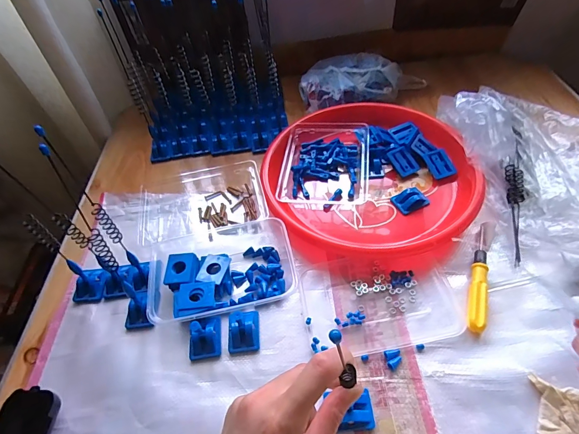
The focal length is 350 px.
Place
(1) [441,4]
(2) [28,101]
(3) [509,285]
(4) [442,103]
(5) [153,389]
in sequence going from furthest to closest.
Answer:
1. (2) [28,101]
2. (1) [441,4]
3. (4) [442,103]
4. (3) [509,285]
5. (5) [153,389]

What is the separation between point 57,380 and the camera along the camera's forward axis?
0.37m

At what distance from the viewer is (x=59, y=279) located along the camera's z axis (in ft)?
1.50

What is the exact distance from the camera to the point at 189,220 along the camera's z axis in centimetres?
50.7

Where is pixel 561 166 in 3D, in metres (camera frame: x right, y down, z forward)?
(0.353, -0.065, 0.452)

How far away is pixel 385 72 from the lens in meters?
0.63

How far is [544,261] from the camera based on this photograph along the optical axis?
0.41 m

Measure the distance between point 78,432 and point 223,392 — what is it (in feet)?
0.47

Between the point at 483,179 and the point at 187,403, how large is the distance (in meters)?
0.45

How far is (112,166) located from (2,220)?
612mm

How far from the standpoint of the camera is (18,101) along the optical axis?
73.2cm

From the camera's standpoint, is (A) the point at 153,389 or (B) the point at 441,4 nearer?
(A) the point at 153,389

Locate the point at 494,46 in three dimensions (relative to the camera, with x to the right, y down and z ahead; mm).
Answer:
(431, -359, 732)

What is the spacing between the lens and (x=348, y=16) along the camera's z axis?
0.73 m

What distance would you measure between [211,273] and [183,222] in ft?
0.38

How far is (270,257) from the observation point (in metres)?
0.44

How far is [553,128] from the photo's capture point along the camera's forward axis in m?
0.49

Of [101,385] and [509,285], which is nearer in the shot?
[101,385]

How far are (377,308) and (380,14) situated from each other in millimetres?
596

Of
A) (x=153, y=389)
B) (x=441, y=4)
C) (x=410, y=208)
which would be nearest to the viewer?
(x=153, y=389)

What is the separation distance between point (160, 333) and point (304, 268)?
18.5 cm

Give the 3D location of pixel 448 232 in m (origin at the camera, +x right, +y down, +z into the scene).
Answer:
(0.201, 0.020, 0.441)

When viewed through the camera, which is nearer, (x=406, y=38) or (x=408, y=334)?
(x=408, y=334)
